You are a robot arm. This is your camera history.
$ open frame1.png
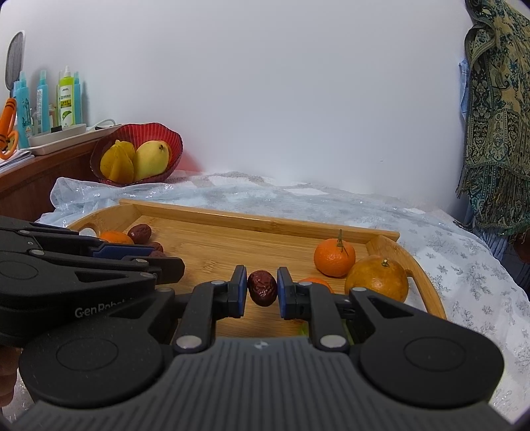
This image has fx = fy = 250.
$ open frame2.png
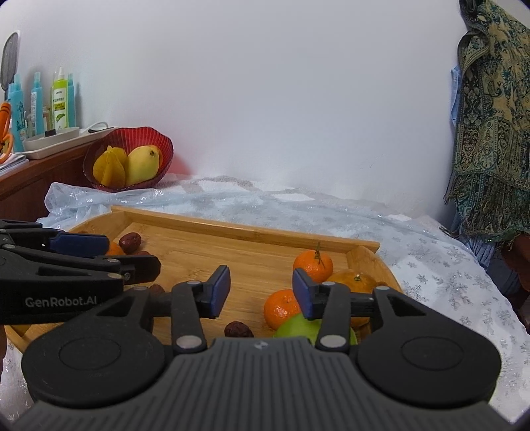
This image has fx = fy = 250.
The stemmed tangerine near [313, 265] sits 23.0 centimetres from the camera.
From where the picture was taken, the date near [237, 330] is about 17.0 centimetres away.
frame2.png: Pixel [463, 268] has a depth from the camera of 29.3 centimetres.
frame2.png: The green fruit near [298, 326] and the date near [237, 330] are 5.6 centimetres apart.
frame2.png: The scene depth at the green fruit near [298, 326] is 13.7 centimetres.
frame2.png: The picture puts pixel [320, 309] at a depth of 9.6 centimetres.
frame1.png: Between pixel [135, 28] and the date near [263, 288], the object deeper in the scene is pixel [135, 28].
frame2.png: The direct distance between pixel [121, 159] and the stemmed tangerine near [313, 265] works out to 41.2 centimetres.
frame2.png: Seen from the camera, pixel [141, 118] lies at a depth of 60.4 centimetres.
